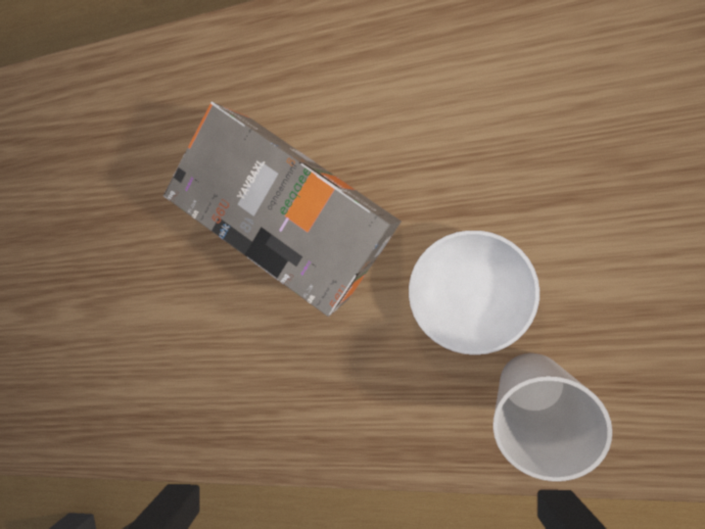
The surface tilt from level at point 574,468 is 81°.
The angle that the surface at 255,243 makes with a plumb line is 90°.
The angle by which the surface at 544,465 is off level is 82°.
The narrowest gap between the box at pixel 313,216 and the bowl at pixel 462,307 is 1.5 in.
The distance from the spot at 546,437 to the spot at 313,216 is 11.6 in.
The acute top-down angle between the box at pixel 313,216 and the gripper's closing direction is 34°.
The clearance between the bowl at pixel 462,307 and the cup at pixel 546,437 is 0.7 in.
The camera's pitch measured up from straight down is 16°.
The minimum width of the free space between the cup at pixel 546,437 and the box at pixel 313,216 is 6.3 in.
